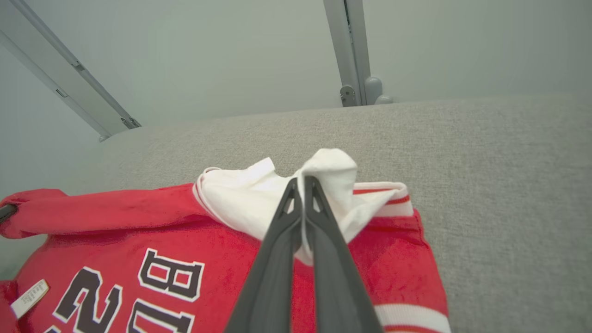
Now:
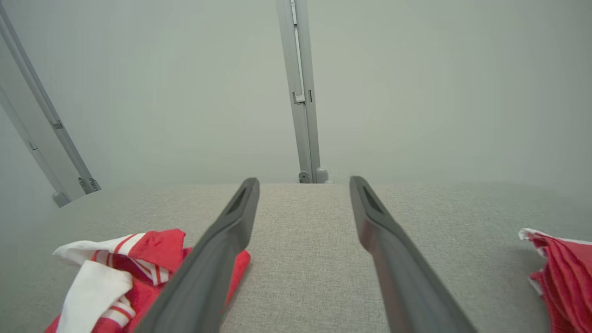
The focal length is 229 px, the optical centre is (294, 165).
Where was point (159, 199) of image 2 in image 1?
[149, 145]
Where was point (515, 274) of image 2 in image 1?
out of view
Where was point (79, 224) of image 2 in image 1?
[78, 180]
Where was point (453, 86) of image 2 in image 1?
out of view
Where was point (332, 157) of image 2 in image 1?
[384, 62]
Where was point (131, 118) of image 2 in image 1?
[135, 45]
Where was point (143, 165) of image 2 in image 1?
[167, 99]
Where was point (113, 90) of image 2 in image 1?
[105, 14]
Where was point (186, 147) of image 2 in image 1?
[199, 72]
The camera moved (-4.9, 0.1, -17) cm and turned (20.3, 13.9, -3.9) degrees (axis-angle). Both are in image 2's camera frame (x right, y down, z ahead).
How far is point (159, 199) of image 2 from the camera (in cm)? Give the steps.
Same point in image 1: (149, 145)
Lens distortion: small
With the camera's turn undone = (149, 145) rotated by (-20.3, -13.9, 3.9) degrees = (48, 218)
Parallax in x = 48 - 159 = -111 px
Pixels from centre = 48 - 294 = -246 px
Depth = (focal length · move right - pixels from centre · move ahead) / parallax = (229 · (-4.9) - (-246) · (-17)) / (-111) = (-1122.1 - 4182) / (-111) = -5304.1 / (-111) = 47.8 cm
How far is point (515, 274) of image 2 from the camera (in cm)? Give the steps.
Same point in image 1: out of view, so can't triangulate
Estimated depth ≈ 23.5 cm
